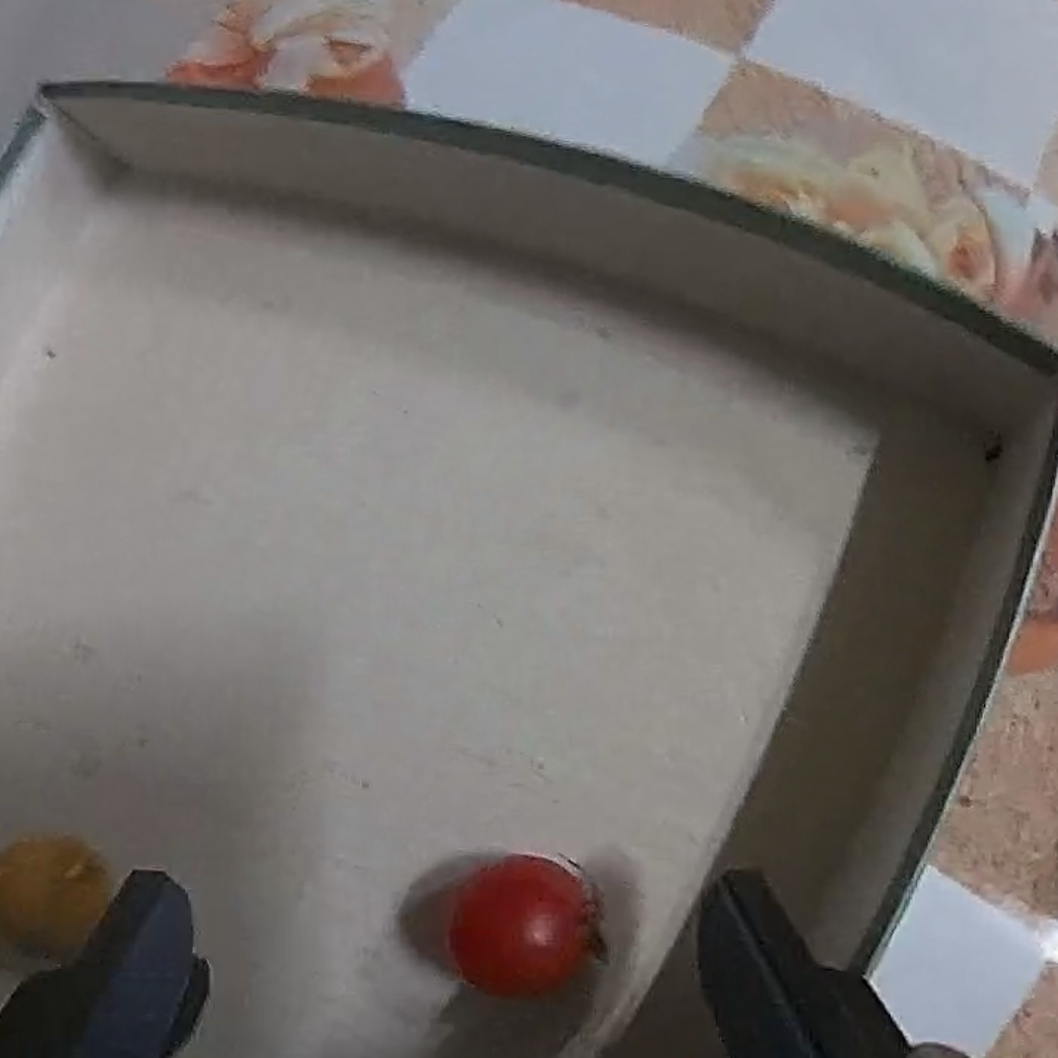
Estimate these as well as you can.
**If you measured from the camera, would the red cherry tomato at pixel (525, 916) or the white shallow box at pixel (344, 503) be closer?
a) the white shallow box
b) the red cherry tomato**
b) the red cherry tomato

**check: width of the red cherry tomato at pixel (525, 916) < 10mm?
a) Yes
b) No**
b) No

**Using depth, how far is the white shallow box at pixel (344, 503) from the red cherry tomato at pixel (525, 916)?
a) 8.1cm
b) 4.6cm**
a) 8.1cm

